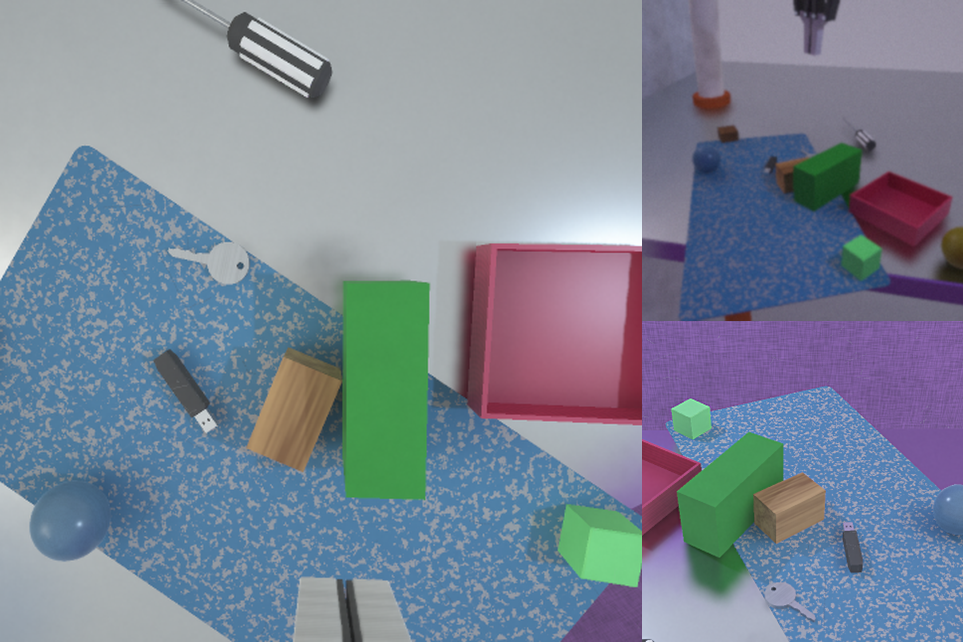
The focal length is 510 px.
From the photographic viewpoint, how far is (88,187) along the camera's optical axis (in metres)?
0.281

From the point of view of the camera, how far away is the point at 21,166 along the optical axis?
11.09 inches

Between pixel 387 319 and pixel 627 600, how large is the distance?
26.75 inches

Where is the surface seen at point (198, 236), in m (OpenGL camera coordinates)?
(-0.070, 0.048, -0.284)

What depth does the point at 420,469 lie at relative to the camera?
9.45 inches

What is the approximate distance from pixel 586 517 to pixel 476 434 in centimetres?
6.8

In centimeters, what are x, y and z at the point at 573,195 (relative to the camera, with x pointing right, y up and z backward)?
(13.4, 6.7, -28.1)

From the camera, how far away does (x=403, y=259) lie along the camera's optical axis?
285 mm

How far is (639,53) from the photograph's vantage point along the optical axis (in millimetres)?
273

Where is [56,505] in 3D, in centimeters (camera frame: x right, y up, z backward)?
(-14.2, -9.9, -26.3)

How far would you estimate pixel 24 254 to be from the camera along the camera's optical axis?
0.937 ft

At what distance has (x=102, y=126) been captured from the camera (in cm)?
27.9

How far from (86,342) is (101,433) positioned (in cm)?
5.5

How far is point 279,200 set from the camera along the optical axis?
282mm

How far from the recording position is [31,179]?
0.282 m

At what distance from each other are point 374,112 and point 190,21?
0.371 ft
